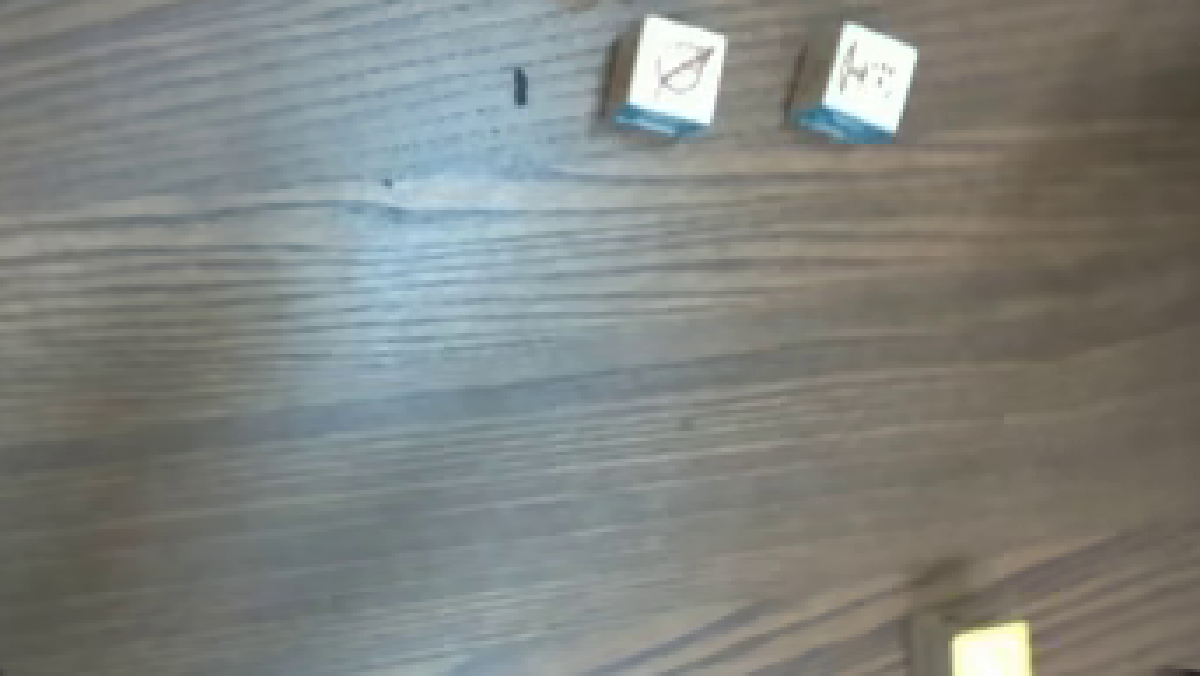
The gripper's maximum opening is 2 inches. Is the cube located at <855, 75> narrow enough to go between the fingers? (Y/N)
Y
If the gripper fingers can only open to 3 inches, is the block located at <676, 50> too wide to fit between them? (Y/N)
N
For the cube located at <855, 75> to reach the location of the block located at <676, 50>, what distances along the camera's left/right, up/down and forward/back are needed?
2.5 inches left; 0.2 inches up; 0.6 inches back
